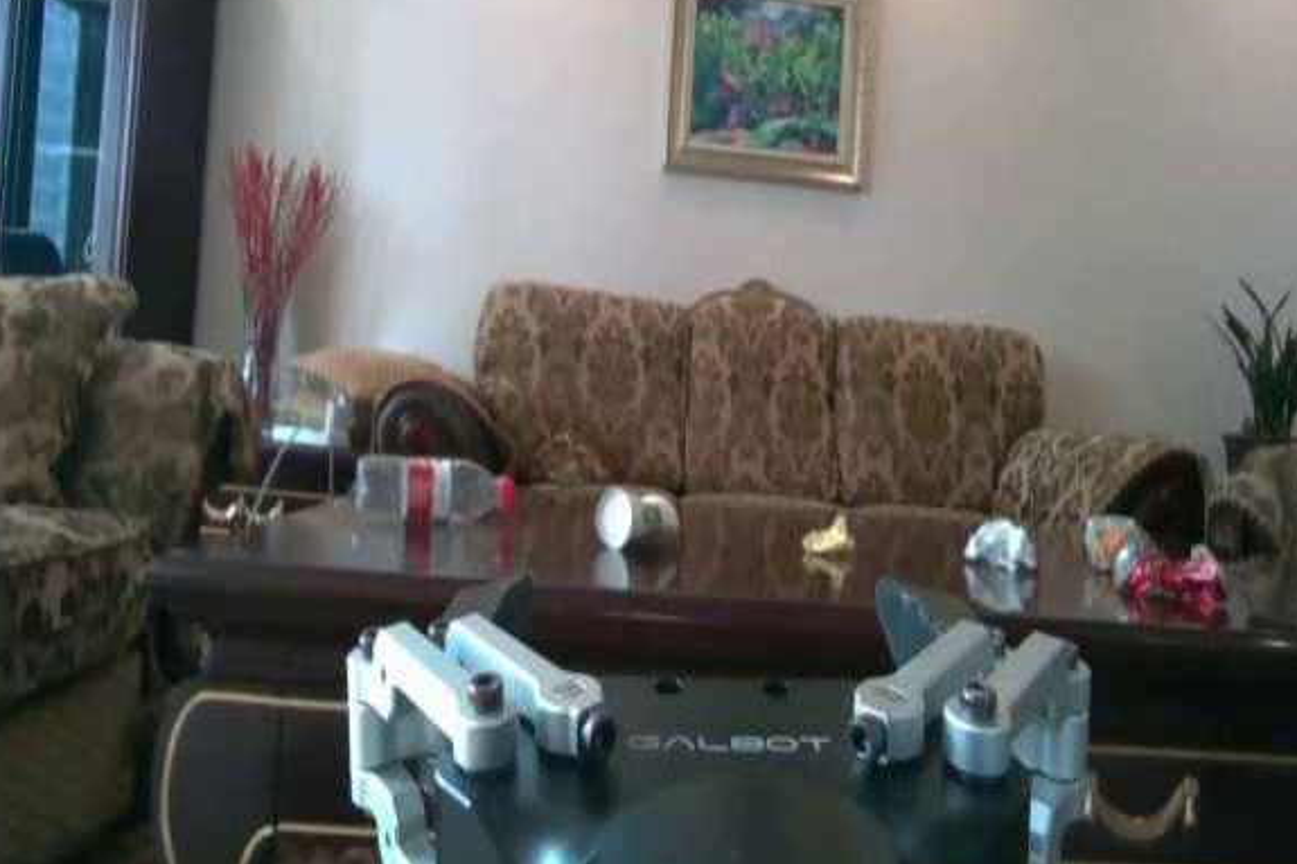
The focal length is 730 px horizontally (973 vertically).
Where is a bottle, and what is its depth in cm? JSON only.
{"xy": [420, 490], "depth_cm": 96.1}
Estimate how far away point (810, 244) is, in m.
2.922
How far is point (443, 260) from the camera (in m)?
2.856
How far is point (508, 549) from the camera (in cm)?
84.4
